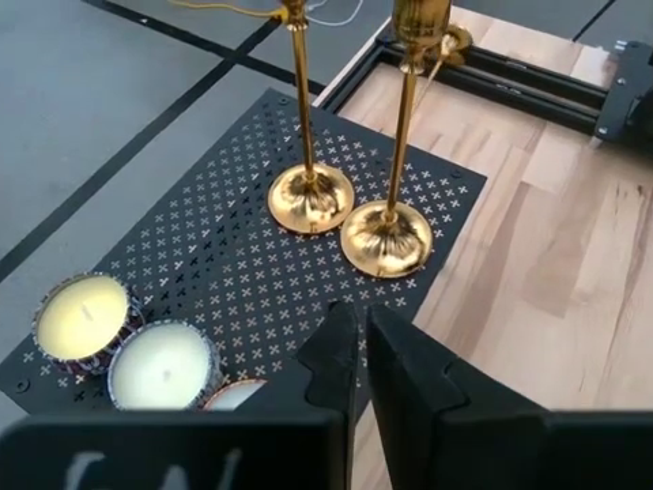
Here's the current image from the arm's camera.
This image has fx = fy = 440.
[request] What's the range from the camera to pixel (x=381, y=74)?
[reply] About 63.5 cm.
[request] Which of the two, pixel (x=520, y=82) or pixel (x=525, y=350), is further from the camera?
[reply] Pixel (x=520, y=82).
[request] which of pixel (x=321, y=317) and pixel (x=442, y=75) does the camera see from farther away
[reply] Pixel (x=442, y=75).
[request] depth of pixel (x=79, y=364)
[reply] About 25.4 cm.
[request] Find the depth of pixel (x=131, y=41).
[reply] About 205.3 cm.
[request] Quick check: how far is pixel (x=381, y=74) from pixel (x=79, y=364)?
[reply] About 54.2 cm.
